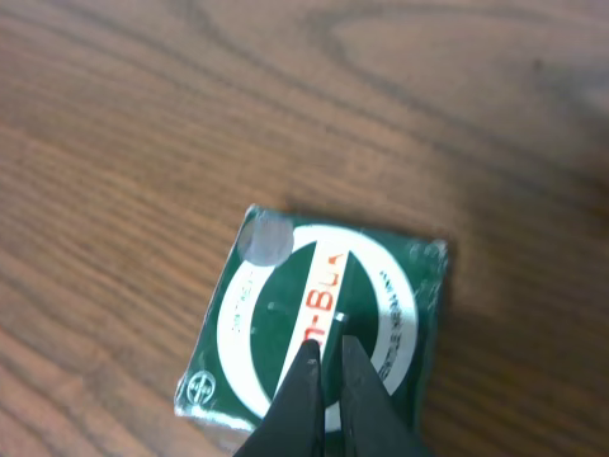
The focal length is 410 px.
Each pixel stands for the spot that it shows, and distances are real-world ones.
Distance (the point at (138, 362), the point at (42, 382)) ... 3.4 cm
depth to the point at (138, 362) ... 14.0 cm
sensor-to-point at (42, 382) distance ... 14.2 cm
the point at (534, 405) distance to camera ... 11.6 cm
